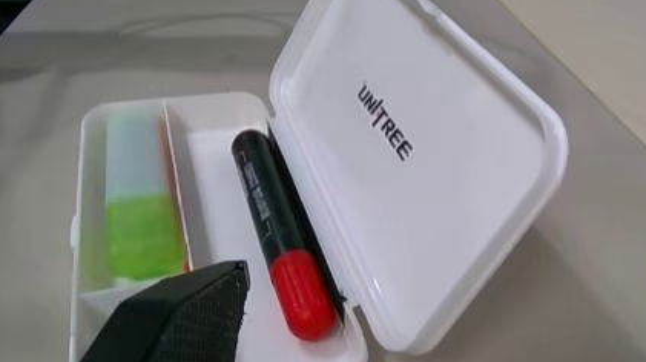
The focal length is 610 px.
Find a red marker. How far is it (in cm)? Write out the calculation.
Location: (295, 270)
Edge pixels: (261, 243), (301, 228)
Apparent span = √((301 − 261)² + (243 − 228)²) = 43 px
Actual span ≈ 1.7 cm
Distance = focal length × actual span / apparent span = 610 × 1.7 / 43 = 24.1 cm
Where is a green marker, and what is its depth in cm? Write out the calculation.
Location: (145, 236)
Edge pixels: (105, 200), (172, 192)
Apparent span = √((172 − 105)² + (200 − 192)²) = 67 px
Actual span ≈ 2.6 cm
Distance = focal length × actual span / apparent span = 610 × 2.6 / 67 = 23.7 cm
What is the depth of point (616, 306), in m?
0.252
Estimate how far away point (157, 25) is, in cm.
44.4
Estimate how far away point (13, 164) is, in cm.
29.4
